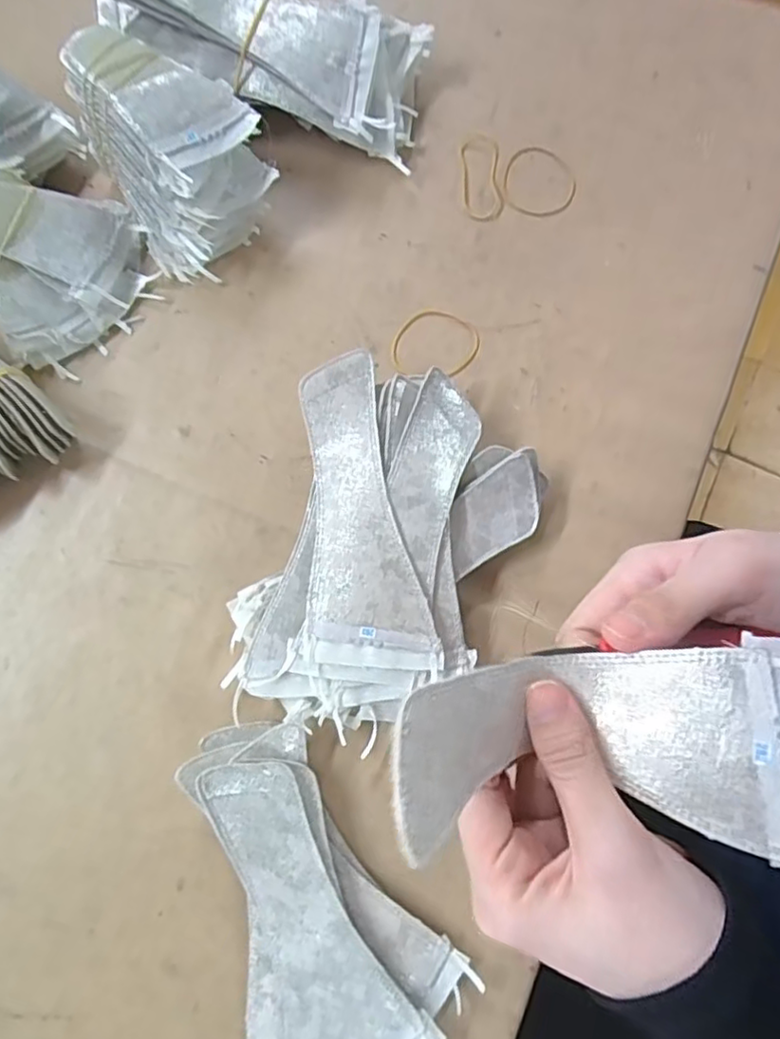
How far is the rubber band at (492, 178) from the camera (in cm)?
41.1
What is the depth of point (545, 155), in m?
0.407
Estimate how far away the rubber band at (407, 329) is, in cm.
38.2
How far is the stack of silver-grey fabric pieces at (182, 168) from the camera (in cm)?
37.6
